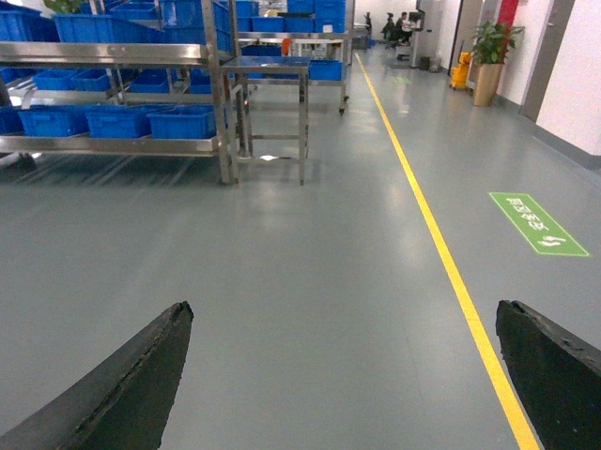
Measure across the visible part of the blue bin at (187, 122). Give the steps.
Real size ≈ 39.2 cm
Edges: (150, 122), (214, 122)
Size in pixels = 214 − 150 = 64 px
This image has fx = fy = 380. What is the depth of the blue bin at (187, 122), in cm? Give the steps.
Distance = focal length × real size / size in pixels = 380 × 39.2 / 64 = 232.8 cm
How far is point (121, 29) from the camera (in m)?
2.20
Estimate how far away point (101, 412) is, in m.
0.07
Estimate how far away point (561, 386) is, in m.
0.08
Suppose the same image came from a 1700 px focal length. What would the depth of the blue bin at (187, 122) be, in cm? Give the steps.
Distance = focal length × real size / size in pixels = 1700 × 39.2 / 64 = 1041.2 cm
